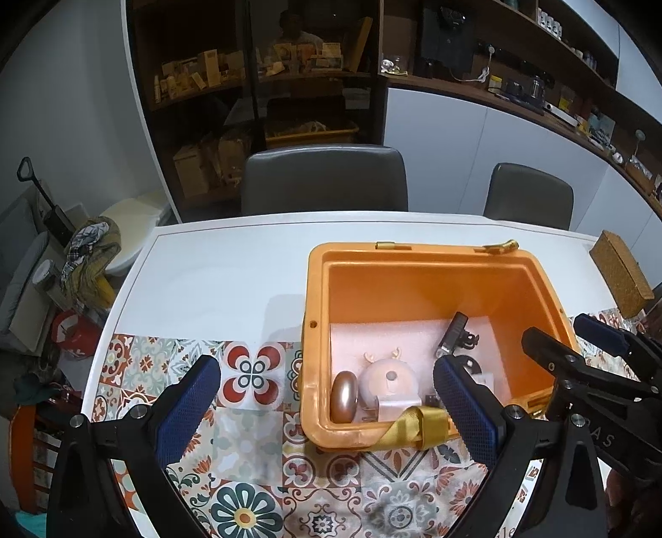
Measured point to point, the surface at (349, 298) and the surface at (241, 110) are one hundred thirty-one centimetres apart.
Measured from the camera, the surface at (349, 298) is thirty-one centimetres away.
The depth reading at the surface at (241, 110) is one hundred fourteen centimetres.
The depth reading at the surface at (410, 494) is twenty-one centimetres.
